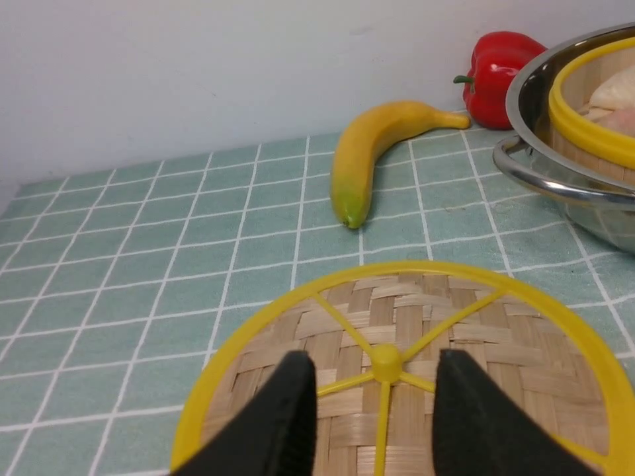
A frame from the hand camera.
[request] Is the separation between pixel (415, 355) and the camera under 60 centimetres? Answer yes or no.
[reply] Yes.
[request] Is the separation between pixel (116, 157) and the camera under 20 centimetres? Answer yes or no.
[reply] No.
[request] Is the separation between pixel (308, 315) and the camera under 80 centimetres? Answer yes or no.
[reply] Yes.
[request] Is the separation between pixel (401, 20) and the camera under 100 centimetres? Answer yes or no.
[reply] Yes.
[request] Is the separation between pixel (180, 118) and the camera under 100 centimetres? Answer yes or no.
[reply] Yes.
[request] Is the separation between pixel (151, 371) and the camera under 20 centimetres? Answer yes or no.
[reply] No.
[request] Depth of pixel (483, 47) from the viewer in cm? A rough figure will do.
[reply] 49
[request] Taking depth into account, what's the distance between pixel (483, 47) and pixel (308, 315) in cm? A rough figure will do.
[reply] 29
